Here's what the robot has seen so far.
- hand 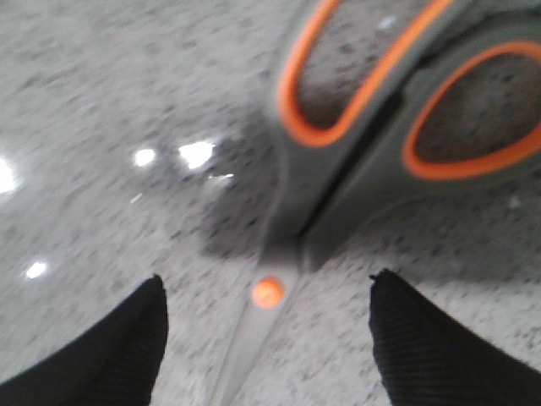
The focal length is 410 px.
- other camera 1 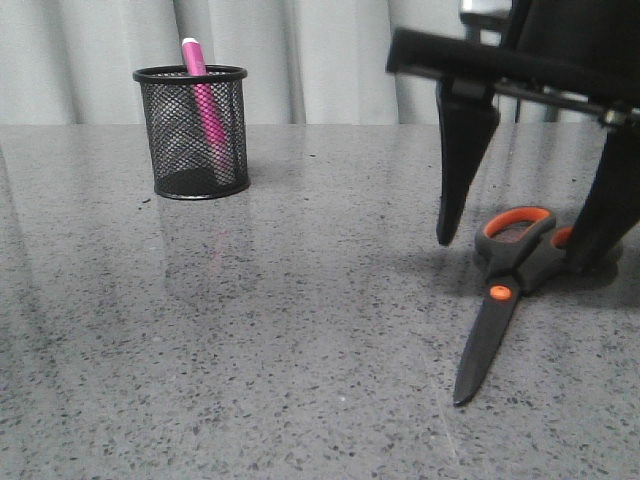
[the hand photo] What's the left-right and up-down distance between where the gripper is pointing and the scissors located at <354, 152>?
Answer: right: 2.4 centimeters / up: 3.9 centimeters
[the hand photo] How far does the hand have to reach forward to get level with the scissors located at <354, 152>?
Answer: ~2.3 centimeters
